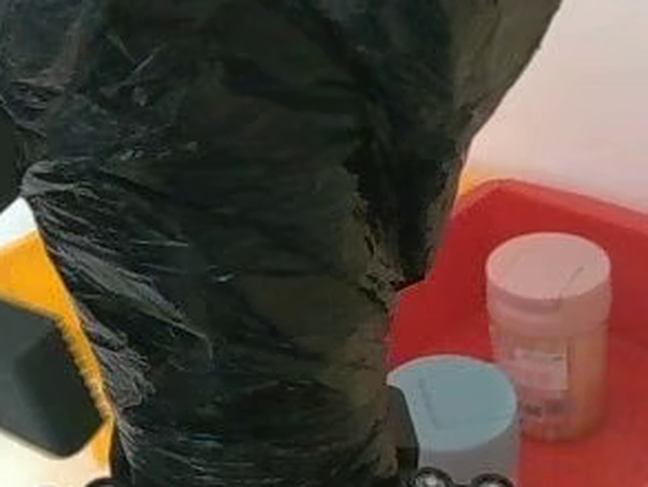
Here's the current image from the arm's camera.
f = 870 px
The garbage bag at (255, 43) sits 0.078 m from the camera.
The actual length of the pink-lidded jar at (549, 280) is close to 0.091 m.
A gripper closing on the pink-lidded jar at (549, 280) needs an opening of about 0.046 m.
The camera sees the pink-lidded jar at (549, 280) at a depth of 0.357 m.
